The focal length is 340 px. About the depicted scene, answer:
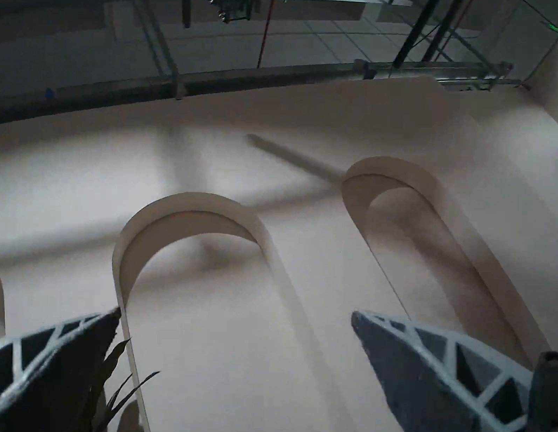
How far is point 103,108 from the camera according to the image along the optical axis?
6.709 feet

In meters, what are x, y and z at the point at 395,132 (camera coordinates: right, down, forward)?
(0.852, -0.608, 2.517)

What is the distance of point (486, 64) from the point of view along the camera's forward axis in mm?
3672

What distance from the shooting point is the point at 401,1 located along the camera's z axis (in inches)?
95.77

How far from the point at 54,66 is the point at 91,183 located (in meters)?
1.00

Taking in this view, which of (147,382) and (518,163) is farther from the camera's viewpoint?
(518,163)

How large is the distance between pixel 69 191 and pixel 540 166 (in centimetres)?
387.7

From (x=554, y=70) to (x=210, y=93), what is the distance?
12.637ft

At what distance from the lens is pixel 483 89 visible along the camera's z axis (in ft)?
12.14

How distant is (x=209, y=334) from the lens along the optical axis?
161.6cm

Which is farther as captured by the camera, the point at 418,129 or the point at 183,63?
the point at 418,129

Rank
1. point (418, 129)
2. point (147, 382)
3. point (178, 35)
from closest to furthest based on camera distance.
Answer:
1. point (147, 382)
2. point (178, 35)
3. point (418, 129)

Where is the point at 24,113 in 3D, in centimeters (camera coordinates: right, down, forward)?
(-157.3, -64.8, 185.9)

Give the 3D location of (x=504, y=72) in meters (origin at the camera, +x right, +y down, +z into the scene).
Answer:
(2.598, -1.638, 3.733)

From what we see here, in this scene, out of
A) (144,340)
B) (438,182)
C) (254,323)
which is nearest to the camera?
(144,340)

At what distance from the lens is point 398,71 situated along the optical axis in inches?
119.79

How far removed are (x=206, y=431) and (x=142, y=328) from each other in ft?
1.81

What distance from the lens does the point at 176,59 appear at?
2.12 m

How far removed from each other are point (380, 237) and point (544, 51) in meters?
3.42

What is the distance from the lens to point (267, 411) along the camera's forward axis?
58.26 inches

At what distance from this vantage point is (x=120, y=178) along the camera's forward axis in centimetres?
177.3

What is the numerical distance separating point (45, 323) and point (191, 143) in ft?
4.13

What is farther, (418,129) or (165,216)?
(418,129)
